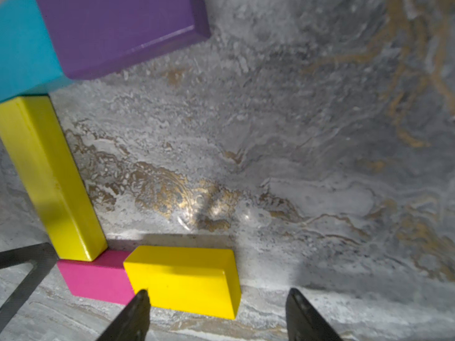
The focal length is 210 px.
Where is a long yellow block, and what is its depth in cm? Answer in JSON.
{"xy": [26, 121], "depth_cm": 10.5}
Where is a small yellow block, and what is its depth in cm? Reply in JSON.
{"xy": [188, 278], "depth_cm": 10.2}
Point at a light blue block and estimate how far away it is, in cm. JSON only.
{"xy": [5, 45], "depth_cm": 9.3}
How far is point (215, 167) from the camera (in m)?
0.097
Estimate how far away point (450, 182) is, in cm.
7.2
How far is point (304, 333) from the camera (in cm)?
7.8
